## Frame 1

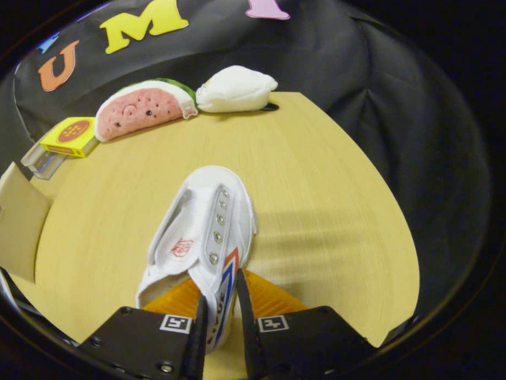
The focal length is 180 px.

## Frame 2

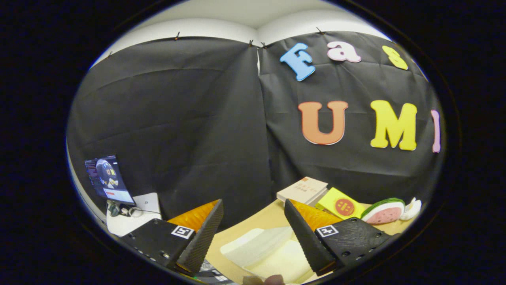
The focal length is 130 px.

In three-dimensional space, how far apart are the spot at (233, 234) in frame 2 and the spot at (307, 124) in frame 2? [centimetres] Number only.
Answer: 84.4
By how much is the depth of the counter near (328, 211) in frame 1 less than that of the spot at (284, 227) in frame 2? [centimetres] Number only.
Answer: 26.0
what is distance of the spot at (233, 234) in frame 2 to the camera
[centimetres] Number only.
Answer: 43.2
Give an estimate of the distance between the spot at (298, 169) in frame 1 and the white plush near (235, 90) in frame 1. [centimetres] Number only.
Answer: 22.8
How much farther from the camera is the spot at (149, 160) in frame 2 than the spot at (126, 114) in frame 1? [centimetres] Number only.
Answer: 30.2
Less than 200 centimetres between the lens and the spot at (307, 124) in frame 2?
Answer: yes
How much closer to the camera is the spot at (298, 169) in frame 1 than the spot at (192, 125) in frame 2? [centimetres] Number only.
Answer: 47.4
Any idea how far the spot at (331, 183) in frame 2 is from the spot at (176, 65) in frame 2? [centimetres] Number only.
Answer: 140.0
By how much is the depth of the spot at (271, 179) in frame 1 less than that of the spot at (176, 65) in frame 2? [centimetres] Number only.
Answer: 32.9
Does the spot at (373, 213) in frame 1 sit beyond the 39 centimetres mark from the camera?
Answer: no
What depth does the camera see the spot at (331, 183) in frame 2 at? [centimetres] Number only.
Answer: 69.3
